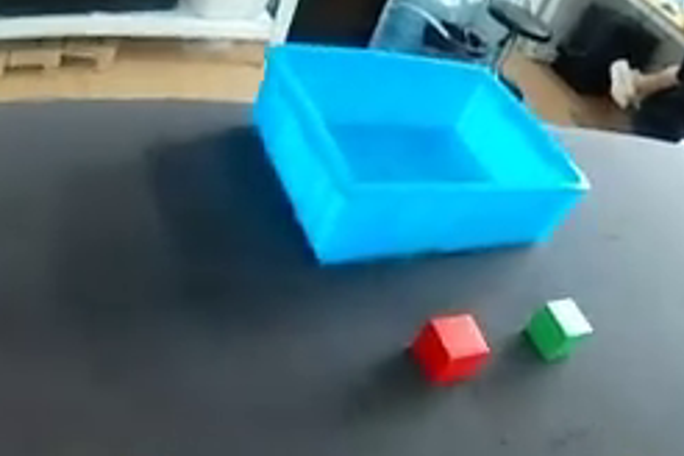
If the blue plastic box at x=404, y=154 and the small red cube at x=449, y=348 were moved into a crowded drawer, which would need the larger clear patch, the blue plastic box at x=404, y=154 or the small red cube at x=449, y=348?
The blue plastic box.
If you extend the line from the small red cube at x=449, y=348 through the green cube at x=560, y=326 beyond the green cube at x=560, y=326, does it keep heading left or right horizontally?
Right.
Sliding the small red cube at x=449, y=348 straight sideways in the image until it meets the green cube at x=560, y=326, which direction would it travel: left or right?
Right.
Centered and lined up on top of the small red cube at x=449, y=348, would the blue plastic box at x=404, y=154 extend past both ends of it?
Yes.
